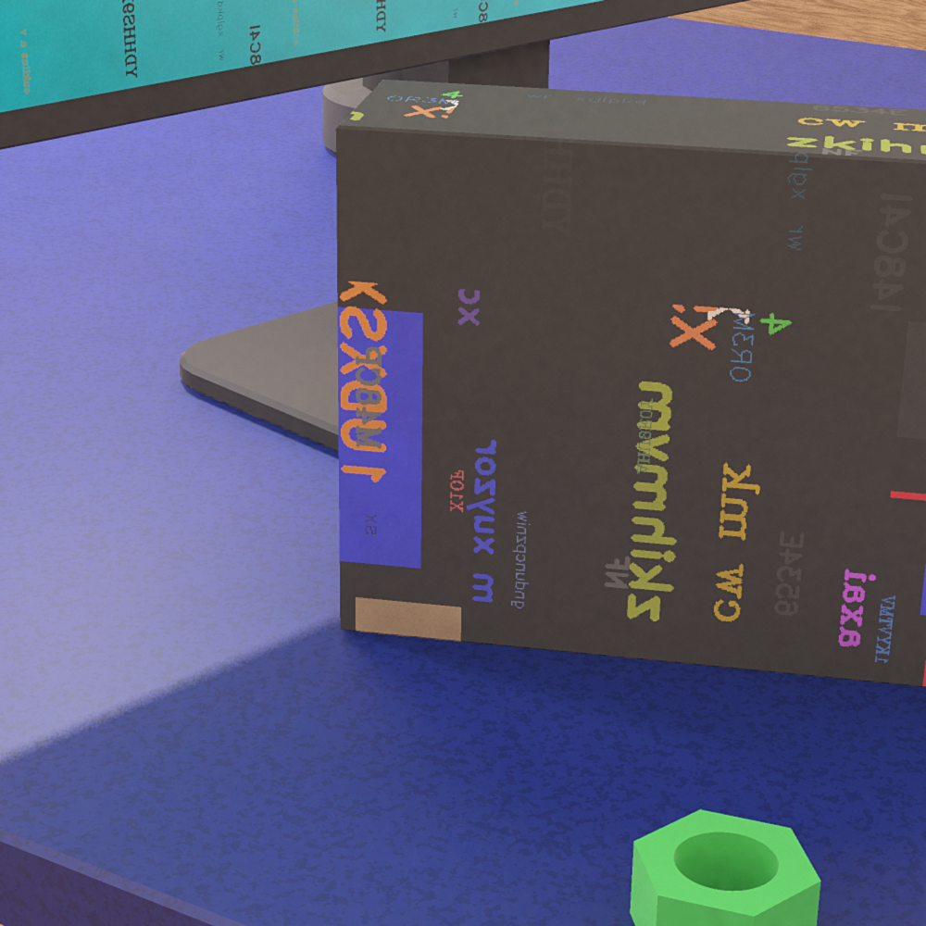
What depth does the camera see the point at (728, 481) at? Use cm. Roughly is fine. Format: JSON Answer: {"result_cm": 60}
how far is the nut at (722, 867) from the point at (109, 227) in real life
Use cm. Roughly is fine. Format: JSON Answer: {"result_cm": 60}
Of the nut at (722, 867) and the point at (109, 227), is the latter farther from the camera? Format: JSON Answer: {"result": true}
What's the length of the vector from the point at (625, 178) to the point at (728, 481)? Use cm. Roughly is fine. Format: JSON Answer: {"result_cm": 9}
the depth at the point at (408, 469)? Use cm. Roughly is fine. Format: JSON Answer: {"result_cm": 62}
